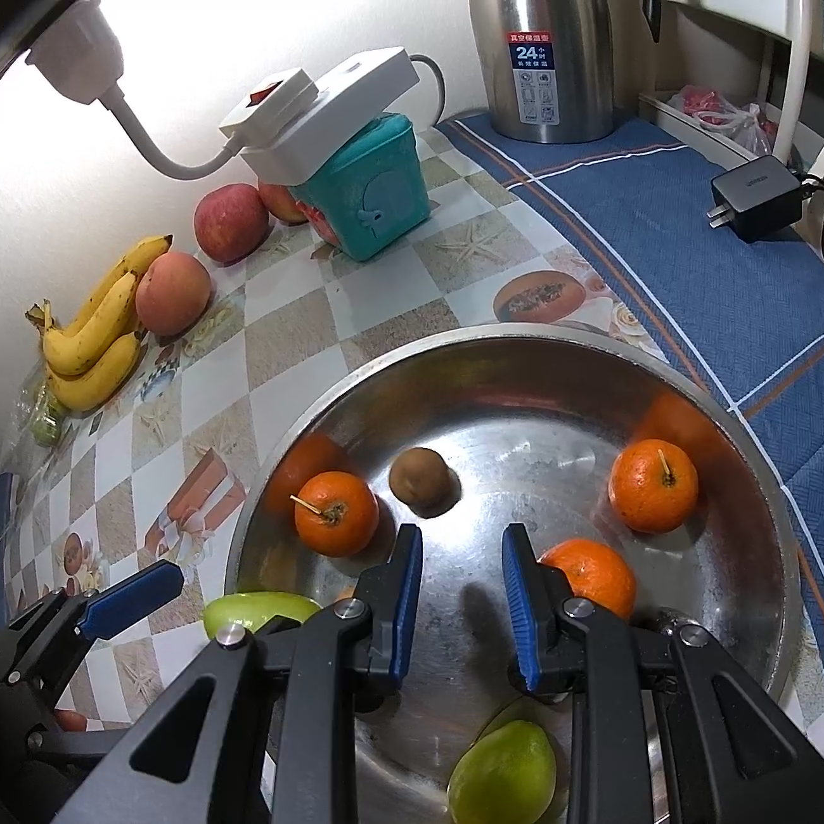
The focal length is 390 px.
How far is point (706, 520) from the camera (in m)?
0.14
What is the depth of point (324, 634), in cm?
6.9
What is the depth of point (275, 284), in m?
0.26
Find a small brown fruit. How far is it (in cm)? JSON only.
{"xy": [421, 480], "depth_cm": 15.9}
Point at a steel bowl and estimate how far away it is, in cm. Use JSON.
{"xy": [771, 508], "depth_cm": 10.9}
